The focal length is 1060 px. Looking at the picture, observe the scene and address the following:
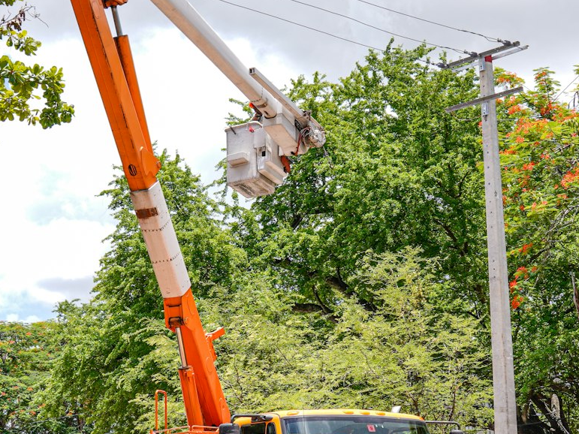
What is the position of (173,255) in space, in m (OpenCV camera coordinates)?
(-1.43, 0.48, 13.23)

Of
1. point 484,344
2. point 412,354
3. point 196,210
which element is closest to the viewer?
point 412,354

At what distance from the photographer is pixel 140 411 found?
96.2 ft

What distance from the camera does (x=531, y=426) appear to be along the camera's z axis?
101 feet

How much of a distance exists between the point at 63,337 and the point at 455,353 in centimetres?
1771

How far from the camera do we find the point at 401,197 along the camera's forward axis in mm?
31537

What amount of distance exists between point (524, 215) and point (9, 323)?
43228 millimetres

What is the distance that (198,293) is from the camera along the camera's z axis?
102ft

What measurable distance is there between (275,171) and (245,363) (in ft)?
37.7

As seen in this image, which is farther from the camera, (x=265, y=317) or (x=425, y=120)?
(x=425, y=120)

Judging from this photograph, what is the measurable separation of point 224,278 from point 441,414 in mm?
9599

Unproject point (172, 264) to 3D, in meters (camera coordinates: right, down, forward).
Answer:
(-1.43, 0.59, 13.18)

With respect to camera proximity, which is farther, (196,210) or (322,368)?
(196,210)

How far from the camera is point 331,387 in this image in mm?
23378

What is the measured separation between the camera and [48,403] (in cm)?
3621

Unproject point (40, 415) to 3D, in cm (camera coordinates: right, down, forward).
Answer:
(-1015, 815, 4408)

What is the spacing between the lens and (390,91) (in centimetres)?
3569

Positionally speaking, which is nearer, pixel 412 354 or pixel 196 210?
pixel 412 354

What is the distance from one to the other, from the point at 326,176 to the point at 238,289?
638 cm

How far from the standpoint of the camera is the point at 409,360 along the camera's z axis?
2320cm

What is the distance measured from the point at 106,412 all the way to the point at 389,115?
1330 centimetres

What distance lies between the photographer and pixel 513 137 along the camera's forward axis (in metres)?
26.5

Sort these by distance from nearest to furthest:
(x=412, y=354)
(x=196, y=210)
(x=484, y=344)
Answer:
(x=412, y=354) < (x=484, y=344) < (x=196, y=210)
